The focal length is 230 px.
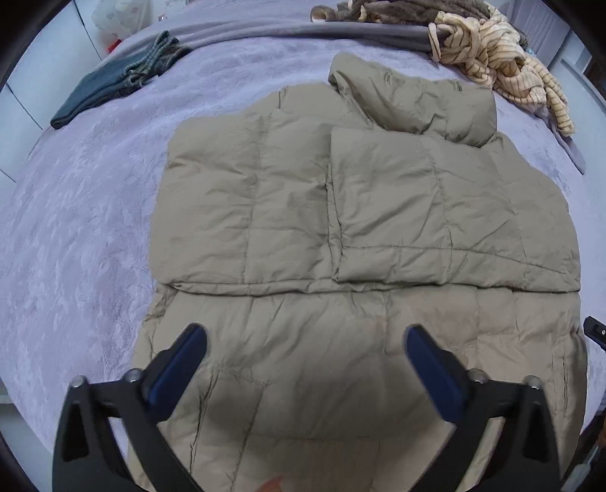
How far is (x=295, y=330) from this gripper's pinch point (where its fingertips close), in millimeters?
36

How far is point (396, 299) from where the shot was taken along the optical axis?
6.63 inches

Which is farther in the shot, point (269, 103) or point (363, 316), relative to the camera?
point (269, 103)

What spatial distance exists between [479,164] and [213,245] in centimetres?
26.2

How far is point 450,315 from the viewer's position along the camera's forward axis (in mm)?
157

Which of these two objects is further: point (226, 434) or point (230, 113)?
point (230, 113)

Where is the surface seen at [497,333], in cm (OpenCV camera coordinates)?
(17.5, 6.8, 15.1)

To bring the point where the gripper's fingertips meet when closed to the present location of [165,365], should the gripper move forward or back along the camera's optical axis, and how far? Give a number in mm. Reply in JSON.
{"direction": "back", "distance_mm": 62}

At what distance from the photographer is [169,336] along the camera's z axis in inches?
6.02

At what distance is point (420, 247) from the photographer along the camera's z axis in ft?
0.537

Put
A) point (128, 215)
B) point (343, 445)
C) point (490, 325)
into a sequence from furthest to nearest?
point (128, 215)
point (490, 325)
point (343, 445)

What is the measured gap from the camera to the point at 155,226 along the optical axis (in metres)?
0.167

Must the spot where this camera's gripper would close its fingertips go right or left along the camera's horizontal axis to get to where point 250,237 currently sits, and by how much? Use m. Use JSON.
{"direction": "left", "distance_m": 0.039}

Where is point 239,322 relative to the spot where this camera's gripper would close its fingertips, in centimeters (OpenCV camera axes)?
(-4.7, 1.1, 2.9)

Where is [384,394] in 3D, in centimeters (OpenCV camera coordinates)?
(5.5, 9.5, 13.7)

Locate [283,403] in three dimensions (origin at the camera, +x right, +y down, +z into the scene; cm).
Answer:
(-1.5, 10.1, 14.0)

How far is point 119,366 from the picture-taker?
157 millimetres

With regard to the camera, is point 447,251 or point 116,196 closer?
point 447,251

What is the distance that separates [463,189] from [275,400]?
228mm

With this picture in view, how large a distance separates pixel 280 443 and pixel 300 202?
0.182 m

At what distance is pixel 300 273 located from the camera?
0.556 feet

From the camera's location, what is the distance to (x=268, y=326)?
0.528 feet

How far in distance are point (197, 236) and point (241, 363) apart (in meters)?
0.099

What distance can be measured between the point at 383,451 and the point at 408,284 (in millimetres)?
131

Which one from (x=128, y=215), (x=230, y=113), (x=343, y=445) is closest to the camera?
(x=343, y=445)

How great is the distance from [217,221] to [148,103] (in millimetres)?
292

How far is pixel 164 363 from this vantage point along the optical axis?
69mm
